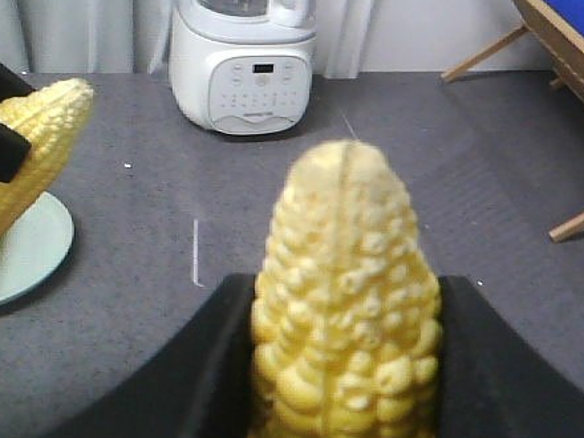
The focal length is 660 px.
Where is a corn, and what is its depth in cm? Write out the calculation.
Pixel: (347, 299)
Opposite edges: (252, 319), (436, 319)
Apparent size = 436 − 252 = 184 px
Actual size ≈ 2.9 cm
Distance from the camera = focal length × actual size ÷ apparent size = 660 × 2.9 ÷ 184 = 10.4 cm
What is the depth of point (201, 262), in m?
0.768
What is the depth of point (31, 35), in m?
0.990
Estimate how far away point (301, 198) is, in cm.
10.2
